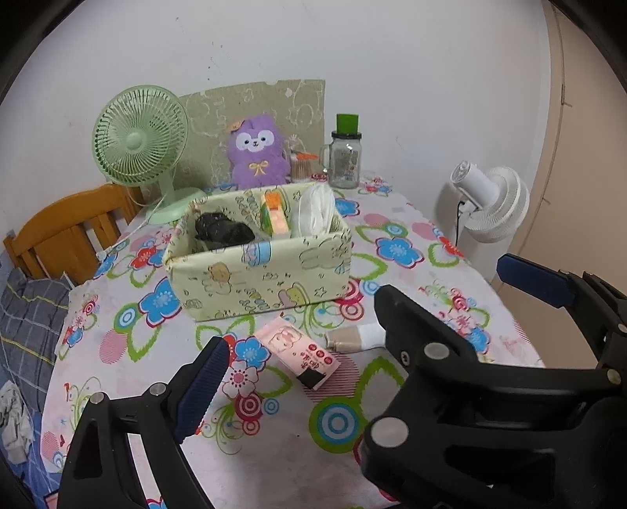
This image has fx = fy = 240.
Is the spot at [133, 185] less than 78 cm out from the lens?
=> Yep.
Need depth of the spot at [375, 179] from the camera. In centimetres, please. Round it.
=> Roughly 63 cm.
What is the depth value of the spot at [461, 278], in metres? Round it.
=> Roughly 0.33 m.
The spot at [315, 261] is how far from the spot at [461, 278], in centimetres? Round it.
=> Roughly 24 cm.
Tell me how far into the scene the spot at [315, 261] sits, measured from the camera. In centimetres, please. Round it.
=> Roughly 24 cm.
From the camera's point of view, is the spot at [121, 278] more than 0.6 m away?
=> Nope.
